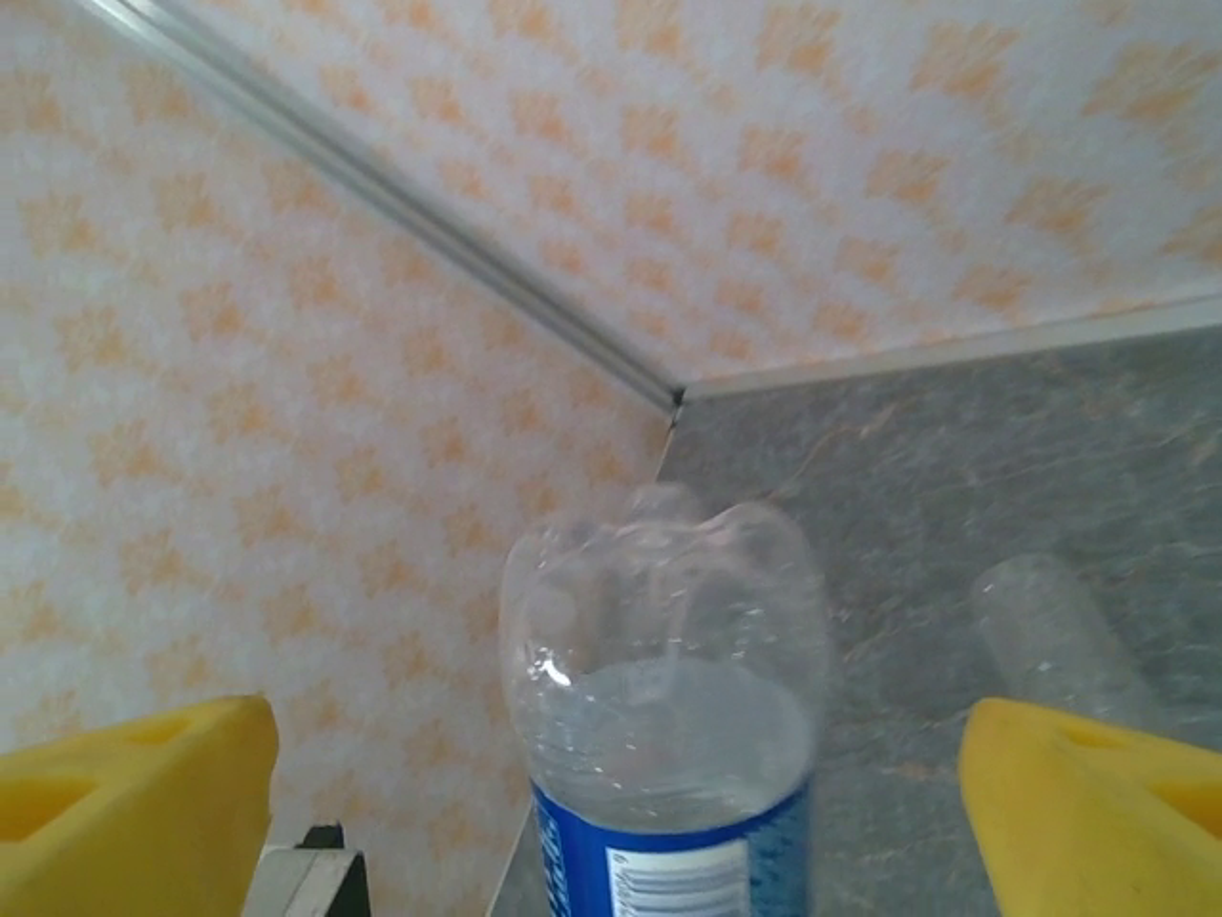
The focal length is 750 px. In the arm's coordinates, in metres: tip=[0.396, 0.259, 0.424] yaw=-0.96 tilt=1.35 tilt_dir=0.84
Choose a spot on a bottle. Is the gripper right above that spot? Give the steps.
Bottle: pixel (669, 640)
Where the gripper would land: below the image
Error right in the image ≈ -0.010 m
Error up in the image ≈ 0.026 m
Image right, in the arm's axes = (cos(yaw), sin(yaw)) = (cos(-0.96), sin(-0.96)) = (0.574, -0.819)
Image up, in the arm's axes = (-sin(yaw), cos(yaw)) = (0.819, 0.574)
Move = error right * image right + error up * image up = -0.010 * (0.574, -0.819) + 0.026 * (0.819, 0.574) = (0.016, 0.023) m
Goal = tip + move = (0.396, 0.259) + (0.016, 0.023) = (0.412, 0.282) m
Distance to move = sqrt(0.016^2 + 0.023^2) = 0.028 m
Lined up (within 0.02 m)? 0.028 >= 0.02, so no
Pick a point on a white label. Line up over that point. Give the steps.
White label: pixel (694, 883)
Where the gripper would land: below the image
Error right in the image ≈ -0.029 m
Error up in the image ≈ -0.003 m
Image right, in the arm's axes = (cos(yaw), sin(yaw)) = (cos(-0.96), sin(-0.96)) = (0.574, -0.819)
Image up, in the arm's axes = (-sin(yaw), cos(yaw)) = (0.819, 0.574)
Move = error right * image right + error up * image up = -0.029 * (0.574, -0.819) + (-0.003) * (0.819, 0.574) = (-0.019, 0.022) m
Goal = tip + move = (0.396, 0.259) + (-0.019, 0.022) = (0.377, 0.281) m
Distance to move = sqrt((-0.019)^2 + 0.022^2) = 0.029 m
Lined up to begin with (within 0.02 m)? 0.029 >= 0.02, so no
